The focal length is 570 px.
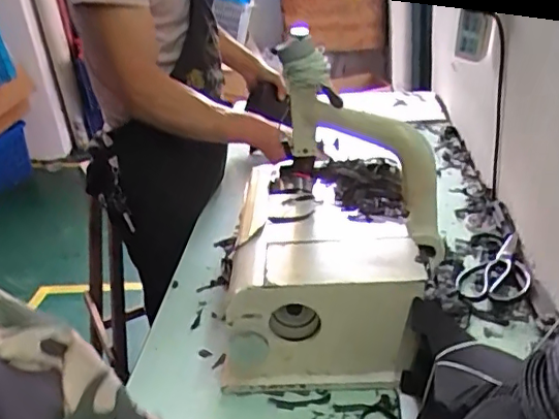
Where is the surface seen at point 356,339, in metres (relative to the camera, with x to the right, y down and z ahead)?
(0.088, 0.147, 0.653)

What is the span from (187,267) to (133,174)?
0.204 metres

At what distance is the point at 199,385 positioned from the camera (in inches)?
27.21

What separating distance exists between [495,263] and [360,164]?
247 millimetres

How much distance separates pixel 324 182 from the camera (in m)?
0.788

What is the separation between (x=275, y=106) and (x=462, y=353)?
29.88 inches

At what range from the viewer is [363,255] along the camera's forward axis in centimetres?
65.7

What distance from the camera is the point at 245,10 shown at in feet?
7.907

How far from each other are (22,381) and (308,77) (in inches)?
20.37

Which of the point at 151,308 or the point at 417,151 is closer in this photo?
the point at 417,151

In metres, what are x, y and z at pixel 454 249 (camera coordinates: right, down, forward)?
(0.277, 0.063, 0.910)

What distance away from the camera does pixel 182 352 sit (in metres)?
0.752

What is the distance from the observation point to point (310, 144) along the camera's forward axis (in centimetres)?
75.6

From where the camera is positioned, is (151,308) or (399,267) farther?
(151,308)

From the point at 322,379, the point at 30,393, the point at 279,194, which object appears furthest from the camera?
the point at 279,194

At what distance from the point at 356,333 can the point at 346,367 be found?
0.046 meters

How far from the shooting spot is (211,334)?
29.75 inches

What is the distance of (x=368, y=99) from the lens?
4.723 feet

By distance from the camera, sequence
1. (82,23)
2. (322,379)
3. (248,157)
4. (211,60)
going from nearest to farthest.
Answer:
1. (322,379)
2. (82,23)
3. (211,60)
4. (248,157)

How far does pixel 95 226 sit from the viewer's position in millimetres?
1468

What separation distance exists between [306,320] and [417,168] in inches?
8.66

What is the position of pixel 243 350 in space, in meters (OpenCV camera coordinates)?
(-0.041, 0.158, 0.645)

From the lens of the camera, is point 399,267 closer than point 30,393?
No
